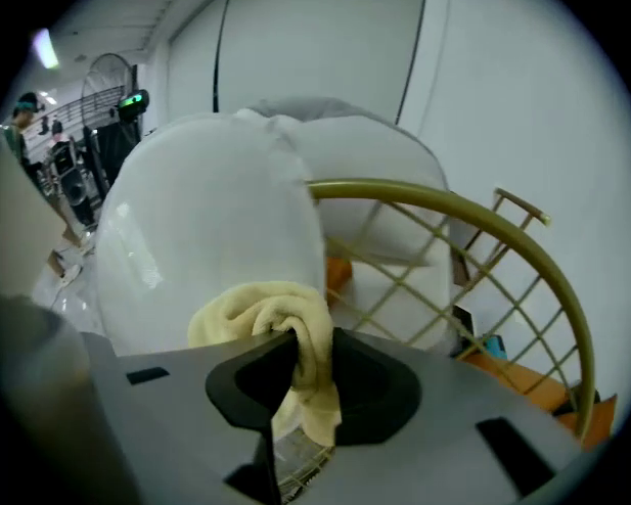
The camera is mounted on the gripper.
How far off is the point at <435, 146> from whoever took this picture?
That's 47.4 cm.
Between the point at <282, 273> and the point at <321, 360>, what's closest to the camera?
The point at <321, 360>.
In this picture, how far from the camera is the point at <275, 247>?
The depth is 12.1 cm.
Quick one: the point at <315, 380> nearer the lens than the point at <319, 124>? Yes or no?
yes
Given 9.2 cm, is the point at <290, 133> nearer the camera than that? Yes or no?
no
